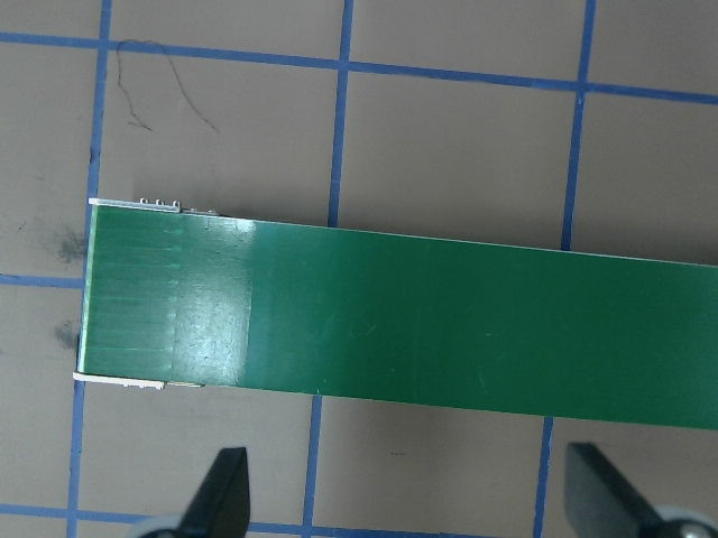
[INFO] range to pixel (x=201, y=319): 45.4 cm
